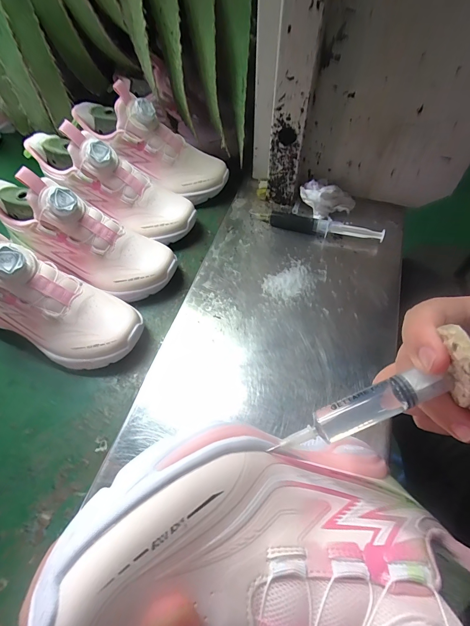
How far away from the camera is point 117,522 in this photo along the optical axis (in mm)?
116

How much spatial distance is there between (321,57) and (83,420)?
17.62 inches

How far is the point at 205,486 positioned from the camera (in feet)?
0.44

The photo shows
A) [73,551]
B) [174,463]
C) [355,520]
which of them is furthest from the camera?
[355,520]

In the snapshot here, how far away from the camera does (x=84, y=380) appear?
36.0cm

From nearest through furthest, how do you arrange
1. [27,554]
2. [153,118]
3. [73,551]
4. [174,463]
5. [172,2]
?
[73,551]
[174,463]
[27,554]
[172,2]
[153,118]

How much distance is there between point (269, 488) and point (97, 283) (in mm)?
329

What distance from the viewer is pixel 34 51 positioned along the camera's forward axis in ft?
1.43

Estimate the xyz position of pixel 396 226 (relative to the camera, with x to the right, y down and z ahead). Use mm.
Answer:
(213, -114, 431)

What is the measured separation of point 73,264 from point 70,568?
0.35 meters

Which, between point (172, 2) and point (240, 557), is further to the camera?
point (172, 2)

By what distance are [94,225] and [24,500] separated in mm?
283

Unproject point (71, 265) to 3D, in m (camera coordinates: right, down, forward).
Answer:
(-0.198, -0.058, 0.396)

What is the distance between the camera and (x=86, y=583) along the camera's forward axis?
10.5 centimetres

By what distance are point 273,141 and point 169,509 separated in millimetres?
393

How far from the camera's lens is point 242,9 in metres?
0.33

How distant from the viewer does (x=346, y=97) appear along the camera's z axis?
0.36 m

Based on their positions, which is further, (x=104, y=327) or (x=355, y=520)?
(x=104, y=327)

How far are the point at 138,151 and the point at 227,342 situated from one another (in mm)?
310

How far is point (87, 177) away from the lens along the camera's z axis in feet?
1.34

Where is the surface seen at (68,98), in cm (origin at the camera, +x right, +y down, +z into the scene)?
(-24.8, -31.9, 48.6)

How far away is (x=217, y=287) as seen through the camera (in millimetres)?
389
